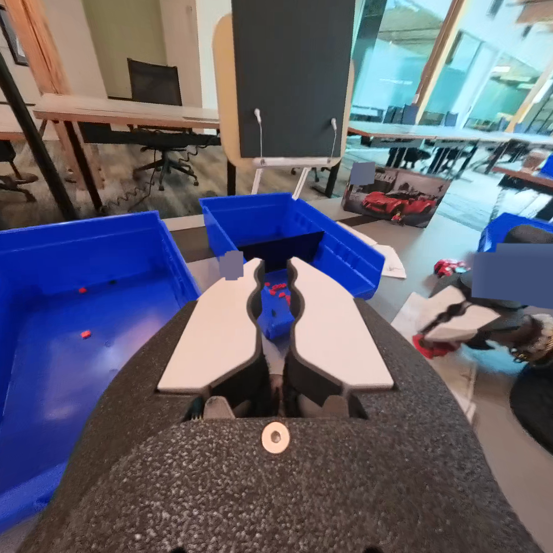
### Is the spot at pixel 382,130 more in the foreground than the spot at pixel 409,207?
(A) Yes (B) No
B

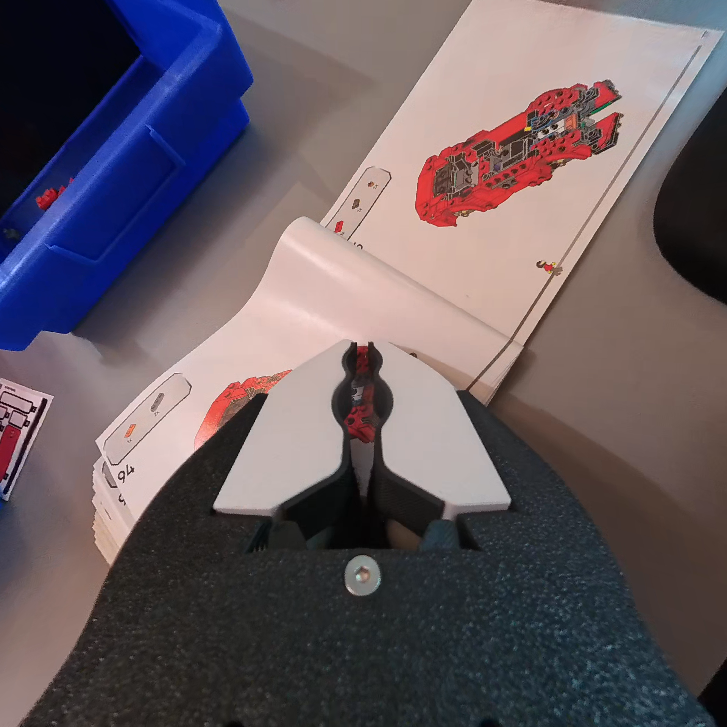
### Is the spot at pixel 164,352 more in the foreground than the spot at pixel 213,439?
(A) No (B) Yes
A

